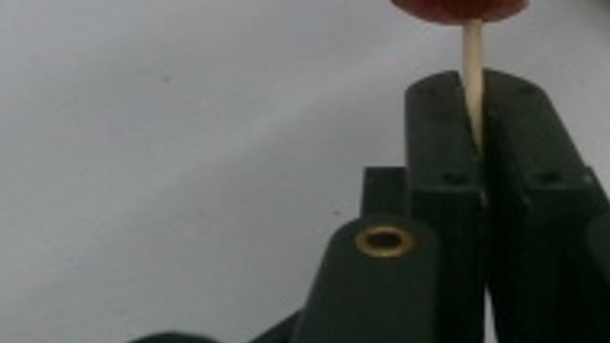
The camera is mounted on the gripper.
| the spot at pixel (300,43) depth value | 167 millimeters. |
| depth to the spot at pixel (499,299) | 83 millimeters. |
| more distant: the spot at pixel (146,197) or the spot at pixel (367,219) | The spot at pixel (146,197). |
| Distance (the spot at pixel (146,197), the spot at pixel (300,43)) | 51 millimeters. |
